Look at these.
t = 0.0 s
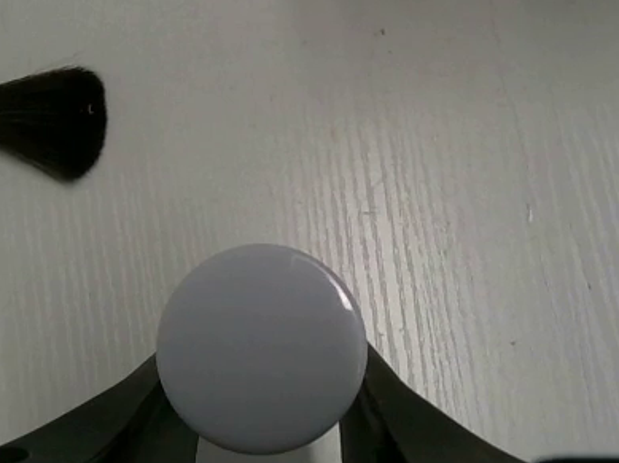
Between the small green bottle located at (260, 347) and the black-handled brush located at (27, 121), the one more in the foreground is the small green bottle.
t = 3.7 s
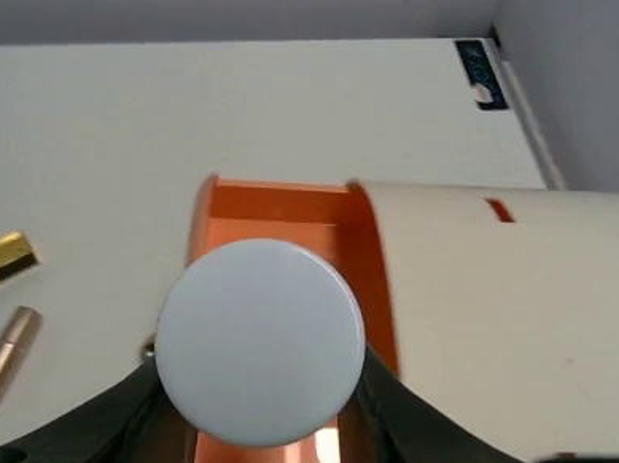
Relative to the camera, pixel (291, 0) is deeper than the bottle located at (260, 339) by 61.8 centimeters.
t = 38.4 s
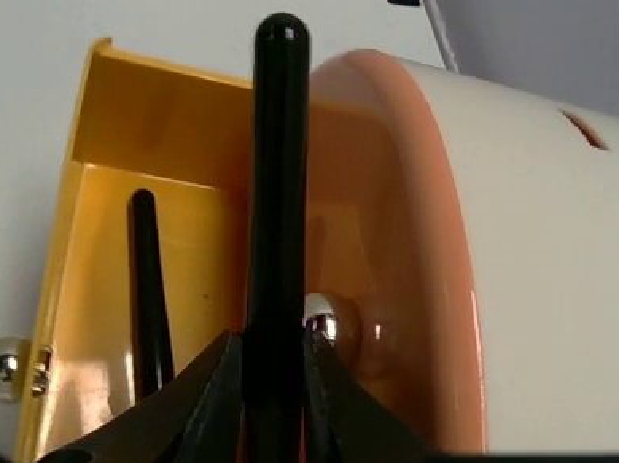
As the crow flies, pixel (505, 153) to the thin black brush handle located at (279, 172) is 6.2 centimeters.
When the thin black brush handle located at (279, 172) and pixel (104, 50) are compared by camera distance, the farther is pixel (104, 50).
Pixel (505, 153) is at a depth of 15.4 centimeters.
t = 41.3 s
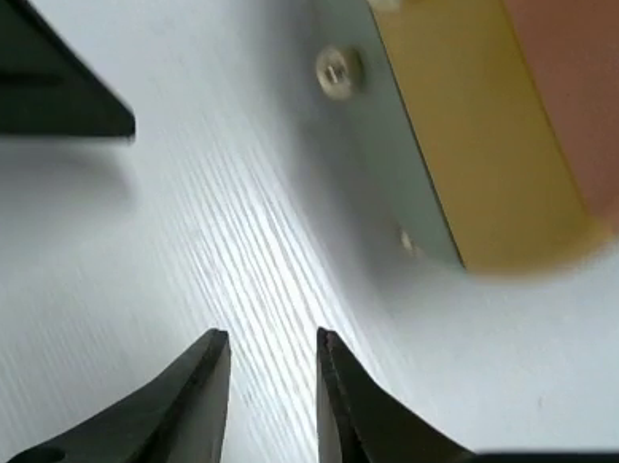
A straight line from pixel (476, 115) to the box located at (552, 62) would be 4.0 centimeters long.
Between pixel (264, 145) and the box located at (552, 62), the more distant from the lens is pixel (264, 145).
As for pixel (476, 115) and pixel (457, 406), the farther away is pixel (457, 406).
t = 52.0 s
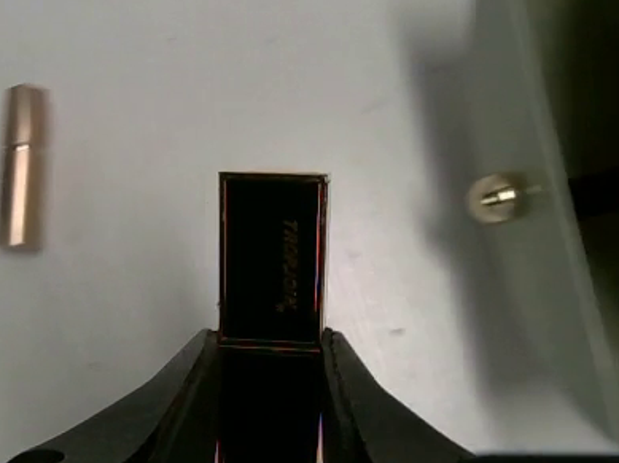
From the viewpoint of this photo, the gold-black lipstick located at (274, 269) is 13.3 centimeters away.
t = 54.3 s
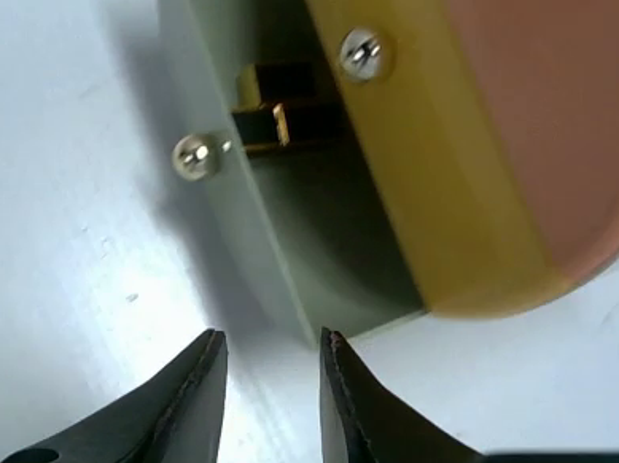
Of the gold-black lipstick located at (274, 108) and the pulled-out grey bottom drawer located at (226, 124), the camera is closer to the pulled-out grey bottom drawer.
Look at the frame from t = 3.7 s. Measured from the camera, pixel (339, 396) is 9.2 centimeters away.
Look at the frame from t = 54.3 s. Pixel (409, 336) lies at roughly 37.7 centimeters from the camera.
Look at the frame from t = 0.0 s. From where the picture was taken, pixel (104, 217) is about 20.8 centimeters away.
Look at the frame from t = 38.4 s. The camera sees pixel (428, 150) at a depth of 14.7 centimeters.
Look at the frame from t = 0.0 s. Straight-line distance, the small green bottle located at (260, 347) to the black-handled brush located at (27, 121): 15.2 centimeters.
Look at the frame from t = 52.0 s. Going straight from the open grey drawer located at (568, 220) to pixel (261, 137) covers 15.9 centimeters.
